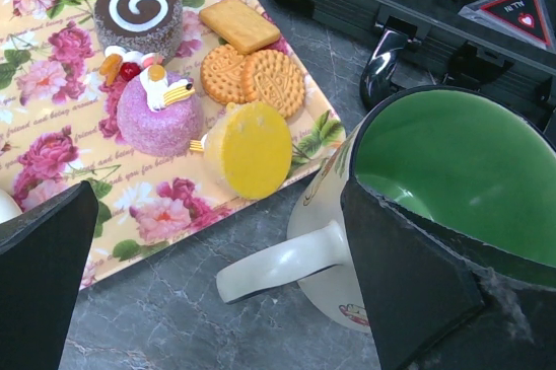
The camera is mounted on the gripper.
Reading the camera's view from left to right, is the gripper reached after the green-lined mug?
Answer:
no
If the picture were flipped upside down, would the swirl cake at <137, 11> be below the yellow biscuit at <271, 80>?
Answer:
yes
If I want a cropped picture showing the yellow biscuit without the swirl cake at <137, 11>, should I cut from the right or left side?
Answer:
left
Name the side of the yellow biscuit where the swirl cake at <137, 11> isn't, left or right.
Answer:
right
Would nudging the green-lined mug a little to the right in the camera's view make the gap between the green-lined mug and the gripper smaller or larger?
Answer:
larger
